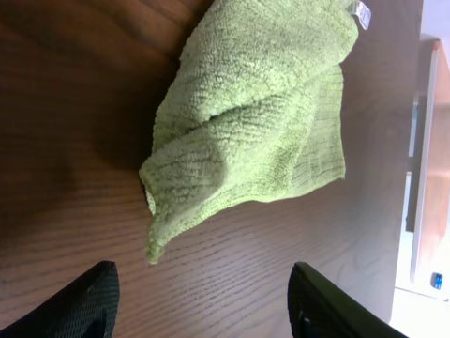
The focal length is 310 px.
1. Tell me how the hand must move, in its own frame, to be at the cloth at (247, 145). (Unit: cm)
In the end effector's own frame, reaching the cloth at (247, 145) takes a move of 2.2 cm to the right, 2.0 cm up and 6.0 cm forward.
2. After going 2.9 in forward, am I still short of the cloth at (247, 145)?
no
